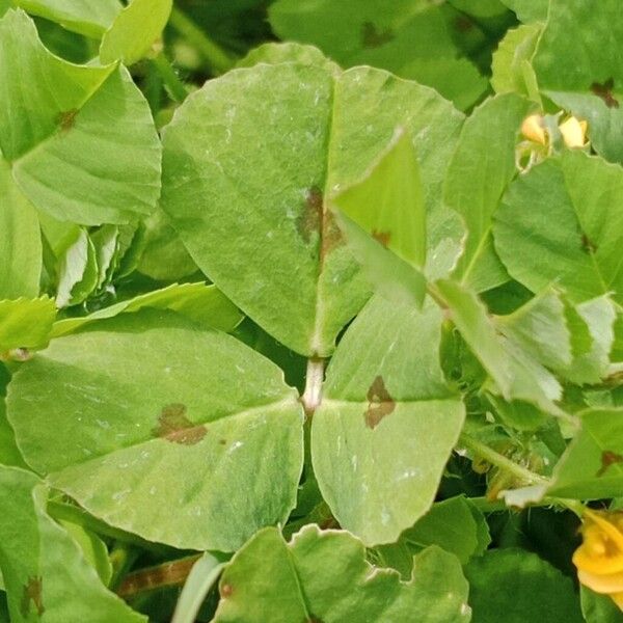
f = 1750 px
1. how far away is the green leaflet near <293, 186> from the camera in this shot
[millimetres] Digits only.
138
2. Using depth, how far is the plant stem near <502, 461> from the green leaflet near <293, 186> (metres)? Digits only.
0.027
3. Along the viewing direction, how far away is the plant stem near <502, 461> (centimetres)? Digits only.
13.0
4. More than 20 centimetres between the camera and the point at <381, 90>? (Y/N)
N
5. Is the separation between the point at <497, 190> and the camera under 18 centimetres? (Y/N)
Y
